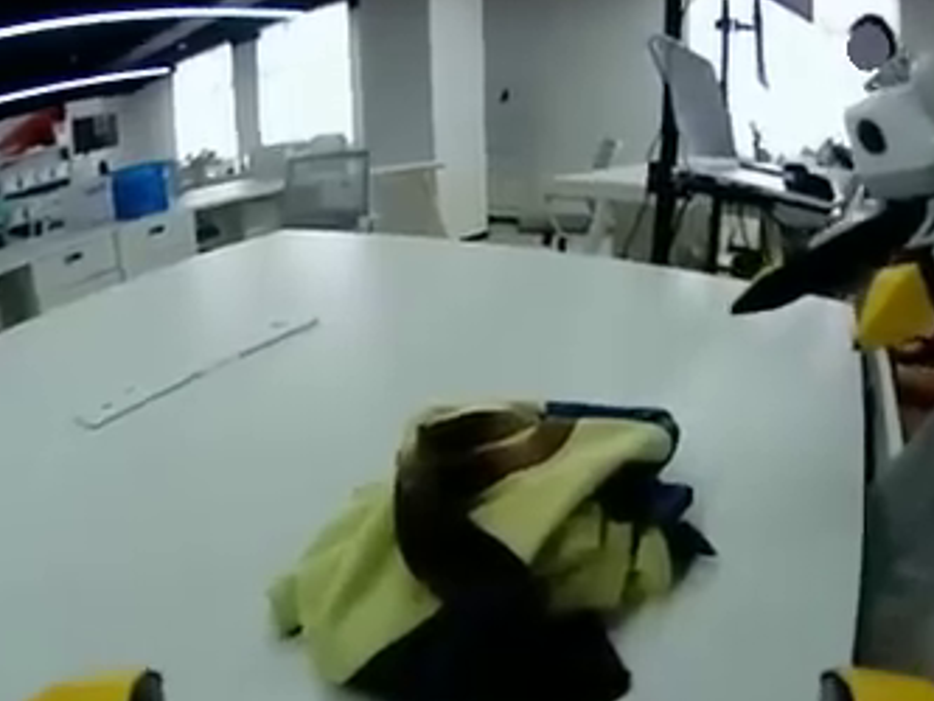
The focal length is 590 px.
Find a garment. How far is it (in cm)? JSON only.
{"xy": [464, 584], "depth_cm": 22.0}
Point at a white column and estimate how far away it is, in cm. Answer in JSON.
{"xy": [419, 51], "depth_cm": 373.3}
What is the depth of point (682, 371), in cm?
51.5
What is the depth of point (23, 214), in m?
4.219
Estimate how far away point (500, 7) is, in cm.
426.2
